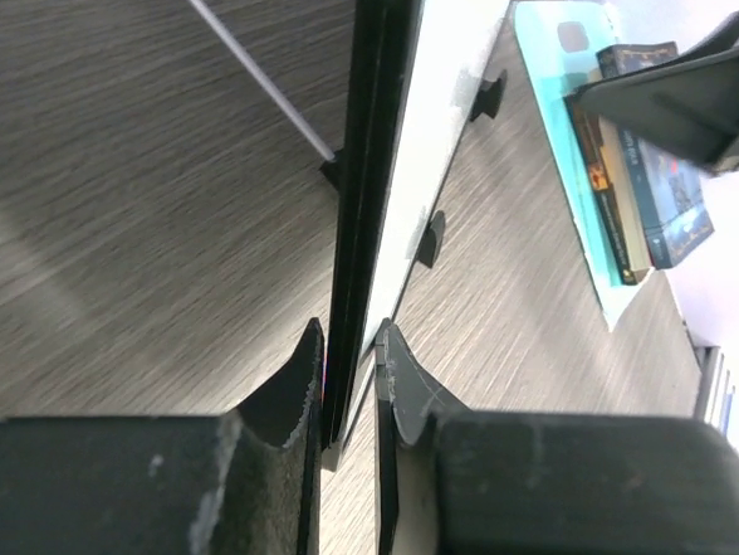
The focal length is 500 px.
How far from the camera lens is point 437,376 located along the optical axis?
0.940 feet

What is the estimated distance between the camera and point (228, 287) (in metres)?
0.205

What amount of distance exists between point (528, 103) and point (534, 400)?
238 mm

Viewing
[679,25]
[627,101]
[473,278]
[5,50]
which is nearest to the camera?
[5,50]

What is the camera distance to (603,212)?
1.533 ft

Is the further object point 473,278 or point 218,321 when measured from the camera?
point 473,278

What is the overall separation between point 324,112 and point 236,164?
0.063 metres

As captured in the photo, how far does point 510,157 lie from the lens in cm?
37.4

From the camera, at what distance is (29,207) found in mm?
160

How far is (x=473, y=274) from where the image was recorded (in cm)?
32.2

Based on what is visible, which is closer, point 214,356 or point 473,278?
point 214,356

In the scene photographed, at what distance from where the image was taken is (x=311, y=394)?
0.325 ft

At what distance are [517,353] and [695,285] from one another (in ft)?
1.591

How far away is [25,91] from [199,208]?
6.9 cm

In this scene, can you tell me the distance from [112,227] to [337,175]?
112 millimetres

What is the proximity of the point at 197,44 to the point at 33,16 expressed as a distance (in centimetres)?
6.1

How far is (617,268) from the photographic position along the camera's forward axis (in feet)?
1.569

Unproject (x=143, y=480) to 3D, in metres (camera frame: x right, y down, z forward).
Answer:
(-0.017, 0.015, 0.036)

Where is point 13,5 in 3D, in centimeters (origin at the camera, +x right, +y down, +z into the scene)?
(-12.1, -9.2, 16.3)

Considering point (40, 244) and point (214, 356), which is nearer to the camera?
point (40, 244)

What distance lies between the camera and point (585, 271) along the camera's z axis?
0.437 meters

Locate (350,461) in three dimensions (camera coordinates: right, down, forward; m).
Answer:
(-0.009, 0.087, 0.236)

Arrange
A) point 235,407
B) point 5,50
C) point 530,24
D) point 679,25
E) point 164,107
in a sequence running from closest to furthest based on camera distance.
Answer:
point 235,407, point 5,50, point 164,107, point 530,24, point 679,25
